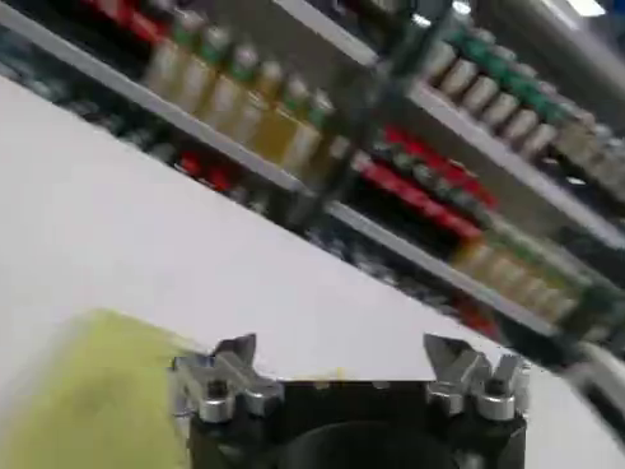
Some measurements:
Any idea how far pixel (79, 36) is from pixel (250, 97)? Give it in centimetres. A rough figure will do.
I get 39 cm.

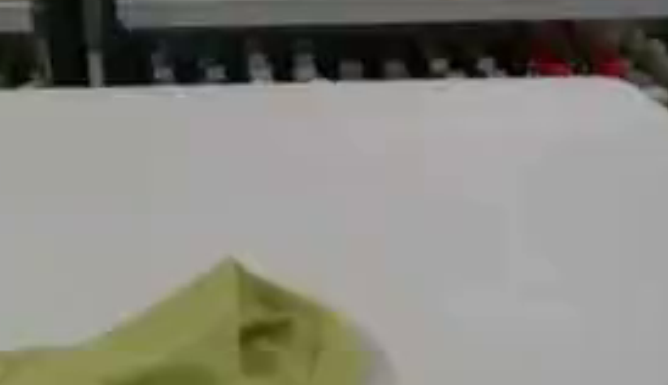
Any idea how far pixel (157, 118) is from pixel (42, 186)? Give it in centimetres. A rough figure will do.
I get 12 cm.

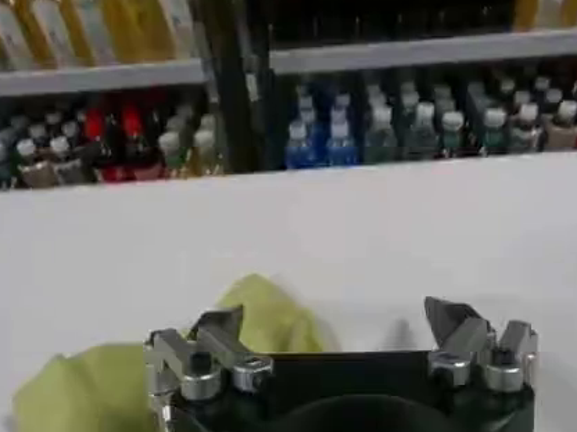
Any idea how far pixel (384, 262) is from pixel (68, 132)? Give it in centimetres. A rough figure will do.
I get 90 cm.

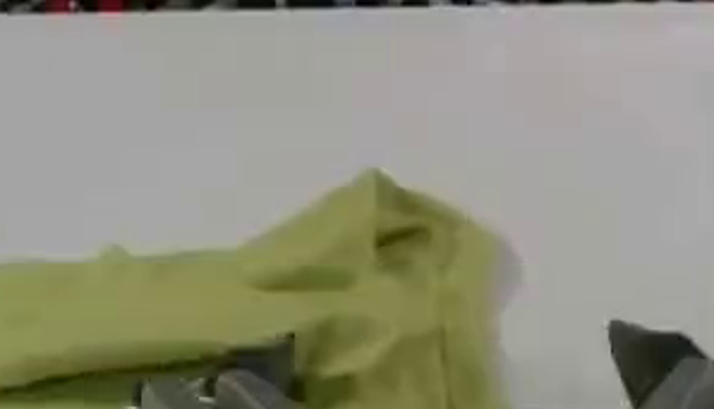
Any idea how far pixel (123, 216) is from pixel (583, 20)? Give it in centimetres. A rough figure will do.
I get 38 cm.

